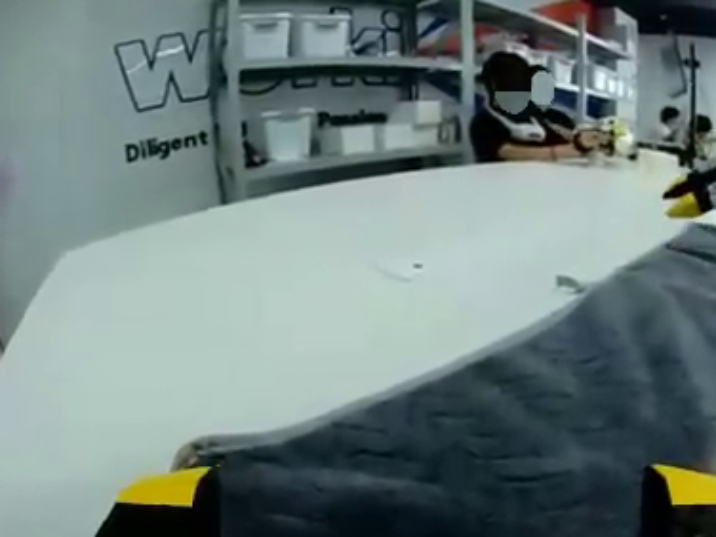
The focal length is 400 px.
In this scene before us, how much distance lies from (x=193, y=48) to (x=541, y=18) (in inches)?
105.59

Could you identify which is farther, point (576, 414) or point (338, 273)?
point (338, 273)

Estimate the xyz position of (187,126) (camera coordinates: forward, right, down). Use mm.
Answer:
(2234, -1073, -870)

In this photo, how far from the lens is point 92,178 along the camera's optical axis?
1.990 metres

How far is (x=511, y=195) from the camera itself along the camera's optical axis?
0.749 metres

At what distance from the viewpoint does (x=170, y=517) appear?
81mm

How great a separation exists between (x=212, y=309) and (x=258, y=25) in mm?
1860

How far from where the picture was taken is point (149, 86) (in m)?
2.032

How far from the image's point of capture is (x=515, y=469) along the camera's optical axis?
153mm

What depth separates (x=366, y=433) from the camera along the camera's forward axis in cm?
19.0

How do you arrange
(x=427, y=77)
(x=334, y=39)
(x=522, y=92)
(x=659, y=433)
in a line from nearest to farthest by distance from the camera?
1. (x=659, y=433)
2. (x=522, y=92)
3. (x=334, y=39)
4. (x=427, y=77)

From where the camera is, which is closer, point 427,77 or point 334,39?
point 334,39

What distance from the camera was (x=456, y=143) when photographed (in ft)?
8.168

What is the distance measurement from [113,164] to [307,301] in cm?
230.8

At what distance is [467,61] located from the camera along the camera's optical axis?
91.33 inches

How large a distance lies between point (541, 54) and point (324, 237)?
130.57 inches

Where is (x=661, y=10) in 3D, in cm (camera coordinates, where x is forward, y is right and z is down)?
(347.7, 384.9, -369.9)

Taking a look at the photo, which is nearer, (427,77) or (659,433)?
(659,433)

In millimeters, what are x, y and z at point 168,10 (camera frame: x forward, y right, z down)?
(1917, -1236, -1576)

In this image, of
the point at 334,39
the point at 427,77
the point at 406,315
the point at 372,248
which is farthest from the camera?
the point at 427,77

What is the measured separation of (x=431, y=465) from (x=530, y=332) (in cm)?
14.7

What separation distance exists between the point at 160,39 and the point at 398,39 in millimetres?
1749

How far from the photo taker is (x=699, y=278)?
31.1cm
